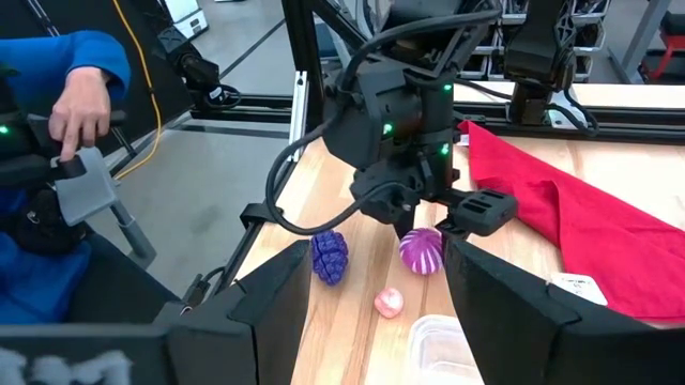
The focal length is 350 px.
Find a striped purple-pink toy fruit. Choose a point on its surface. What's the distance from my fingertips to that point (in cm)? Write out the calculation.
Where the fingertips would meet: pixel (377, 253), depth: about 10.9 cm
Striped purple-pink toy fruit: pixel (422, 242), depth: about 38.5 cm
Forward = object depth - fingertip depth = 38.5 - 10.9 = 27.6 cm
Right of the fingertips: about 7.7 cm
Down from the fingertips: about 3.5 cm
Straight-line distance = sqrt(forward^2 + right^2 + down^2) = sqrt(27.6^2 + 7.7^2 + 3.5^2) = 28.9 cm
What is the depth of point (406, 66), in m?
0.273
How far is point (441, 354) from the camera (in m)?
0.329
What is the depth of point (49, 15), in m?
1.691
